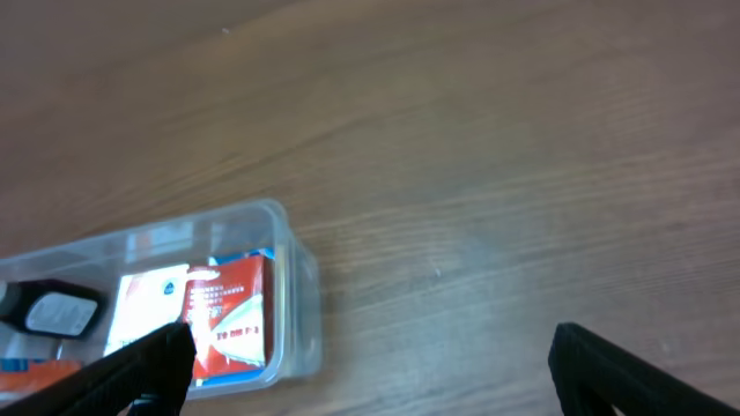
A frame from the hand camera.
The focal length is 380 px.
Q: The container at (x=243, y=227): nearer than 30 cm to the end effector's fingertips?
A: yes
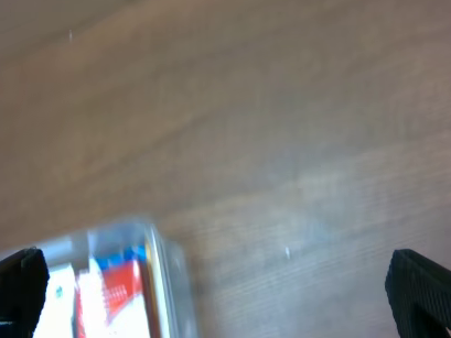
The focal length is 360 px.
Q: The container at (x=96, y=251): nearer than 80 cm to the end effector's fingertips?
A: yes
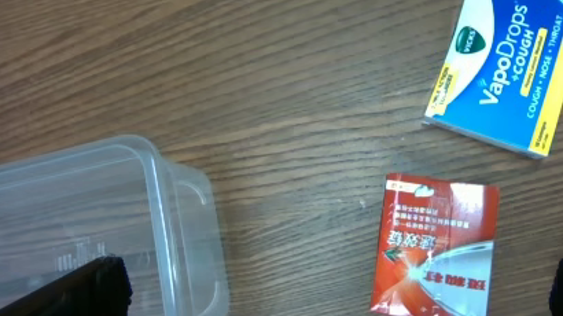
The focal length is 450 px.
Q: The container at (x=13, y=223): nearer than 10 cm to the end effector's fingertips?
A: no
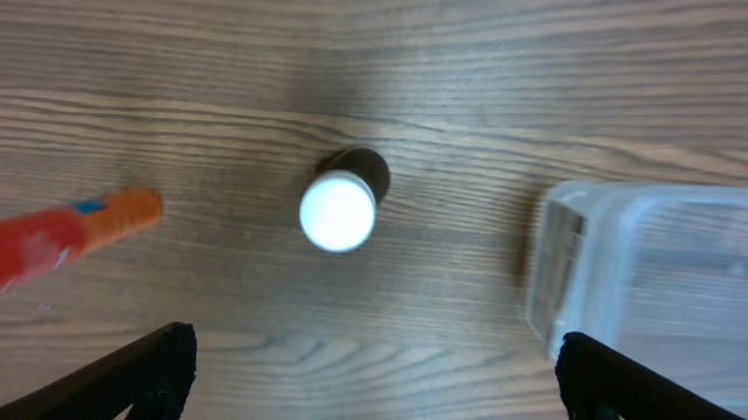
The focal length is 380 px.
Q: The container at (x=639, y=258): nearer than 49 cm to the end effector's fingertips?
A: yes
